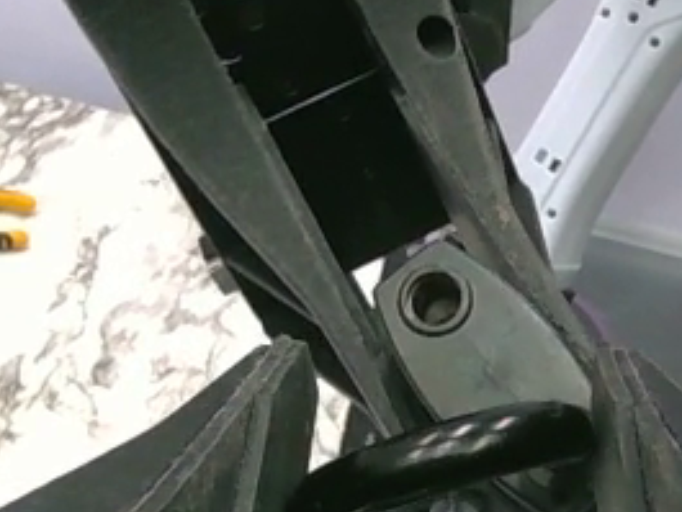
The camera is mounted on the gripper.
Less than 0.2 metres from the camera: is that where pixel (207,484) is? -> yes
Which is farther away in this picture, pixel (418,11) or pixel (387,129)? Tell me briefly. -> Looks like pixel (387,129).
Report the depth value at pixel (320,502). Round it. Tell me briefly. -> Looks like 0.14 metres.
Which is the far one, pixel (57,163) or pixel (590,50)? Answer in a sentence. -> Pixel (57,163) is farther.
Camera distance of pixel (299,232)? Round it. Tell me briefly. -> Close to 0.21 metres.
